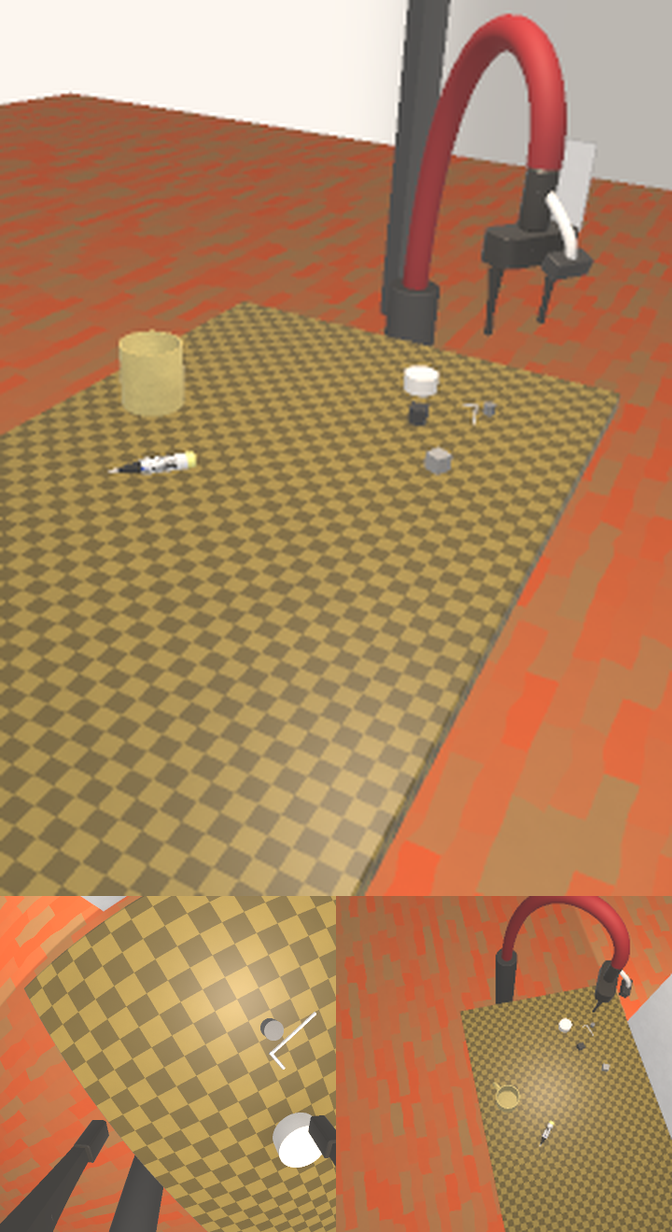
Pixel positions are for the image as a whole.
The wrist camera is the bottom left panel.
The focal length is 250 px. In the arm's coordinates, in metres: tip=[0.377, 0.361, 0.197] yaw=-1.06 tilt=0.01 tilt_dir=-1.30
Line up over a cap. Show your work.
Cap: at (272, 1028)
Spot straight below the gripper: (205, 1059)
Offset right in the image ≈ 0.051 m
Offset up in the image ≈ 0.027 m
Image right, in the arm's axes = (cos(yaw), sin(yaw)) = (cos(-1.06), sin(-1.06)) = (0.489, -0.872)
Image up, in the arm's axes = (-sin(yaw), cos(yaw)) = (0.872, 0.489)
Move = offset right × image right + offset up × image up = 0.051 × (0.489, -0.872) + 0.027 × (0.872, 0.489) = (0.048, -0.031) m
New position = tip + move = (0.377, 0.361) + (0.048, -0.031) = (0.425, 0.330) m
Length of the move = √(0.048² + (-0.031)²) = 0.057 m
Lined up before the move (within 0.02 m)? 0.057 ≥ 0.02, so no
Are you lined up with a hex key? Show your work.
Hex key: at (287, 1038)
Spot straight below the gripper: (205, 1059)
Offset right in the image ≈ 0.068 m
Offset up in the image ≈ 0.017 m
Image right, in the arm's axes = (cos(yaw), sin(yaw)) = (cos(-1.06), sin(-1.06)) = (0.489, -0.872)
Image up, in the arm's axes = (-sin(yaw), cos(yaw)) = (0.872, 0.489)
Move = offset right × image right + offset up × image up = 0.068 × (0.489, -0.872) + 0.017 × (0.872, 0.489) = (0.048, -0.051) m
New position = tip + move = (0.377, 0.361) + (0.048, -0.051) = (0.425, 0.310) m
Length of the move = √(0.048² + (-0.051)²) = 0.070 m
Lined up (within 0.02 m)? 0.070 ≥ 0.02, so no
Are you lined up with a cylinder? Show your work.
Cylinder: at (295, 1140)
Spot straight below the gripper: (205, 1059)
Offset right in the image ≈ 0.076 m
Offset up in the image ≈ -0.069 m
Image right, in the arm's axes = (cos(yaw), sin(yaw)) = (cos(-1.06), sin(-1.06)) = (0.489, -0.872)
Image up, in the arm's axes = (-sin(yaw), cos(yaw)) = (0.872, 0.489)
Move = offset right × image right + offset up × image up = 0.076 × (0.489, -0.872) + (-0.069) × (0.872, 0.489) = (-0.023, -0.100) m
New position = tip + move = (0.377, 0.361) + (-0.023, -0.100) = (0.354, 0.261) m
Length of the move = √((-0.023)² + (-0.100)²) = 0.103 m
Lined up (within 0.02 m)? 0.103 ≥ 0.02, so no
